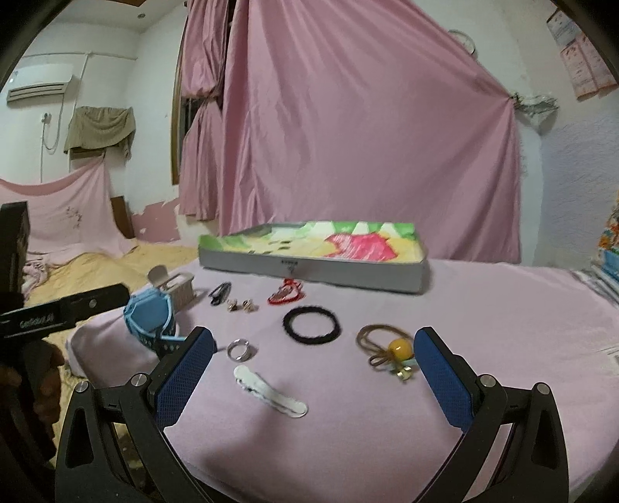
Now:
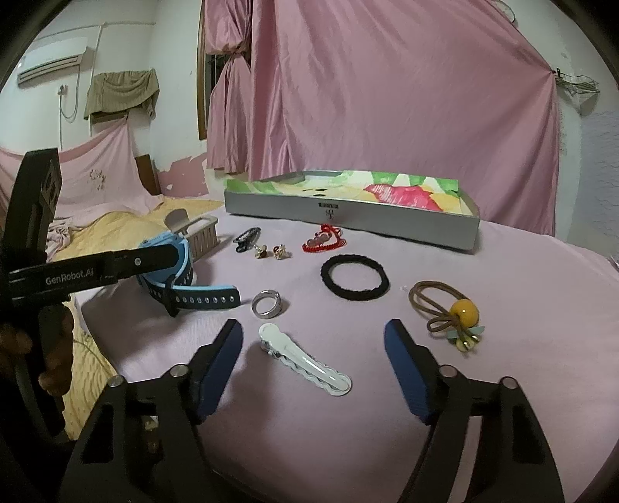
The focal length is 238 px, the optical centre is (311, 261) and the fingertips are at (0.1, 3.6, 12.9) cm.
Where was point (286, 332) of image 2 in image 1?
[255, 372]
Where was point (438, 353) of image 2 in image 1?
[377, 383]
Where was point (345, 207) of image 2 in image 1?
[304, 264]
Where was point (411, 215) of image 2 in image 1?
[360, 268]
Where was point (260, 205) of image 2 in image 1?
[230, 261]
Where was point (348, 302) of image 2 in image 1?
[305, 346]
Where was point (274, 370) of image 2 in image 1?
[246, 401]
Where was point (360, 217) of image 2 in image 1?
[317, 271]
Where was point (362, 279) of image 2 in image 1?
[317, 327]
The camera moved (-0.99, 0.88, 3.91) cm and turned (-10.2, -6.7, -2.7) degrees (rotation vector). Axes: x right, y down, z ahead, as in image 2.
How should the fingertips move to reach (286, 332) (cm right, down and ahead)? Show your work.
In image 1: (255, 372)
Lens distortion: too large to triangulate
Estimated depth: about 13.8 cm
Right of the camera: about -1.5 cm
Down from the camera: about 4.3 cm
From the fingertips = (right, down, depth) - fingertips = (-1.5, 4.3, 13.8) - (0.1, 3.6, 12.9) = (-1.6, 0.7, 0.9) cm
Between the fingers? maybe
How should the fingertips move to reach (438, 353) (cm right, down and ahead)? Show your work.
In image 1: (377, 383)
Lens distortion: too large to triangulate
Estimated depth: about 11.3 cm
Right of the camera: about 7.2 cm
Down from the camera: about 5.2 cm
From the fingertips = (right, down, depth) - fingertips = (7.2, 5.2, 11.3) - (0.1, 3.6, 12.9) = (7.1, 1.6, -1.6) cm
Between the fingers? no
